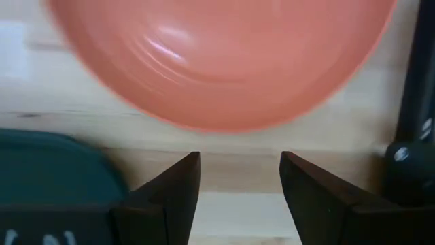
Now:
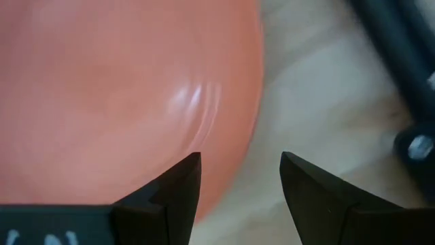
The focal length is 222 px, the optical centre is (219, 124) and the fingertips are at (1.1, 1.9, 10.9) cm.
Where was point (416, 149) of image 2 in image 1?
[400, 154]
